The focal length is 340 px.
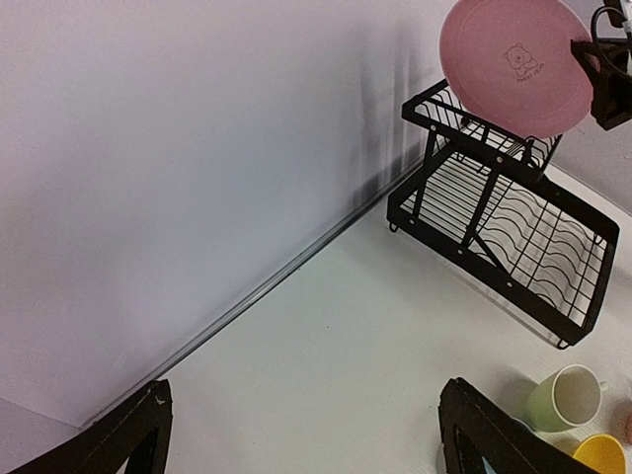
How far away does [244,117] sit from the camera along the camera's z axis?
376 mm

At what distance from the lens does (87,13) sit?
0.20 meters

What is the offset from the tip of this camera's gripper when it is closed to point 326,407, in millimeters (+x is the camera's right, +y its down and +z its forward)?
(28, 189, 328)

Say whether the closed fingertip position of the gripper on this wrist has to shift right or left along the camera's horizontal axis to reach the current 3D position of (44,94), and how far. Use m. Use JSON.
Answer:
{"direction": "left", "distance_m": 0.221}

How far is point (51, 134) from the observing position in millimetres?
231

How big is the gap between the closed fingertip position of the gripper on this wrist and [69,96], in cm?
29.8

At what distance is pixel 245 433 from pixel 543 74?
1.944 feet

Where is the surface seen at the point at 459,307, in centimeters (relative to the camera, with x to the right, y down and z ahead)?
(24.4, 12.1, 49.0)

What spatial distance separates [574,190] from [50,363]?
105.4cm

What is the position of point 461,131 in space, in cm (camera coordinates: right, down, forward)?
(19.3, -12.4, 37.6)

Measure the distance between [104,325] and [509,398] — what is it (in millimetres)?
570

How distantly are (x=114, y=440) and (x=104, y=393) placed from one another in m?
0.51

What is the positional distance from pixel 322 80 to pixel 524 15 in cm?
27.3

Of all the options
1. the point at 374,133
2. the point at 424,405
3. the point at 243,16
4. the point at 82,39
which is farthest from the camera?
the point at 374,133

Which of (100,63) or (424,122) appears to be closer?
(100,63)

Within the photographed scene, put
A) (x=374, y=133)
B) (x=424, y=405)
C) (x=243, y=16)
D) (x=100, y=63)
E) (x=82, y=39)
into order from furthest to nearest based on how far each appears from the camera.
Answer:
(x=374, y=133) > (x=424, y=405) > (x=243, y=16) > (x=100, y=63) > (x=82, y=39)

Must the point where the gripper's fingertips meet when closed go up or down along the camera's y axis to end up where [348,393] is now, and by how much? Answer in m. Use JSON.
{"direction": "down", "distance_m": 0.173}

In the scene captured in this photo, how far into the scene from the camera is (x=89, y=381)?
1.304 ft

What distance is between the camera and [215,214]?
427mm

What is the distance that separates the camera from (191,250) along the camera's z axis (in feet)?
1.40

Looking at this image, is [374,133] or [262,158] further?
[374,133]

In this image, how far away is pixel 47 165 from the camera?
0.24 m

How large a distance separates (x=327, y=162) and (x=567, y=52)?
37.9 cm

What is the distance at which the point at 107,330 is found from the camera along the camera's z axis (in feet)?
1.26

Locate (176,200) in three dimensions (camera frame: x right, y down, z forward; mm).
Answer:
(-152, -36, 371)

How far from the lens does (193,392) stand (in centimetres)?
45.0

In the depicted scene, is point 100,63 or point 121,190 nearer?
point 100,63
